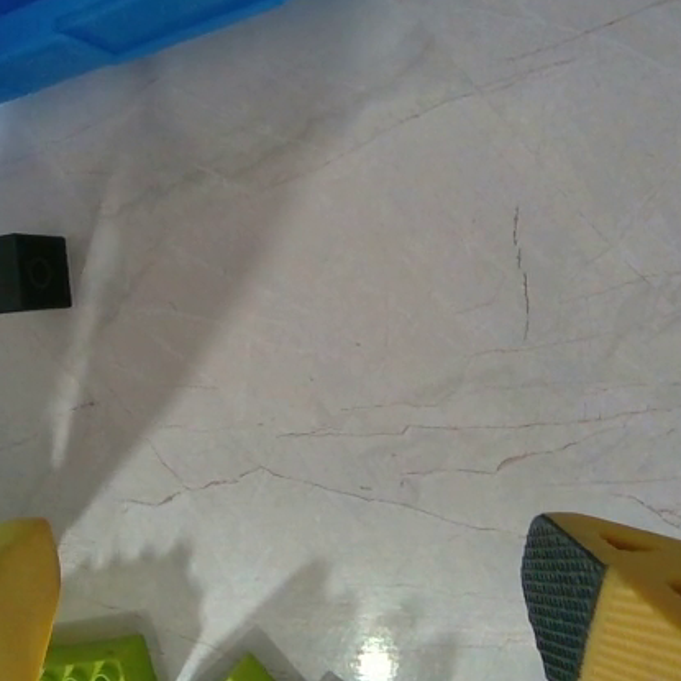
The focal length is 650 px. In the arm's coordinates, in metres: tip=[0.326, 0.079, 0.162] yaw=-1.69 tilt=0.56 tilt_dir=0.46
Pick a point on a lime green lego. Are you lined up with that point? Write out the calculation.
Lime green lego: at (109, 668)
Spot straight below the gripper: (423, 404)
Error right in the picture ≈ -0.127 m
Error up in the picture ≈ -0.114 m
Picture right, in the arm's axes = (cos(yaw), sin(yaw)) = (cos(-1.69), sin(-1.69)) = (-0.119, -0.993)
Picture up, in the arm's axes = (-sin(yaw), cos(yaw)) = (0.993, -0.119)
Move = error right * picture right + error up * picture up = -0.127 * (-0.119, -0.993) + (-0.114) * (0.993, -0.119) = (-0.098, 0.140) m
Goal = tip + move = (0.326, 0.079) + (-0.098, 0.140) = (0.228, 0.219) m
Distance to move = sqrt((-0.098)^2 + 0.140^2) = 0.171 m
Lined up (within 0.02 m)? 0.171 >= 0.02, so no
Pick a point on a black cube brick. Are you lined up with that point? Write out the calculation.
Black cube brick: at (23, 266)
Spot straight below the gripper: (423, 404)
Error right in the picture ≈ -0.154 m
Error up in the picture ≈ 0.053 m
Picture right, in the arm's axes = (cos(yaw), sin(yaw)) = (cos(-1.69), sin(-1.69)) = (-0.119, -0.993)
Picture up, in the arm's axes = (-sin(yaw), cos(yaw)) = (0.993, -0.119)
Move = error right * picture right + error up * picture up = -0.154 * (-0.119, -0.993) + 0.053 * (0.993, -0.119) = (0.071, 0.147) m
Goal = tip + move = (0.326, 0.079) + (0.071, 0.147) = (0.397, 0.226) m
Distance to move = sqrt(0.071^2 + 0.147^2) = 0.163 m
Lined up (within 0.02 m)? 0.163 >= 0.02, so no
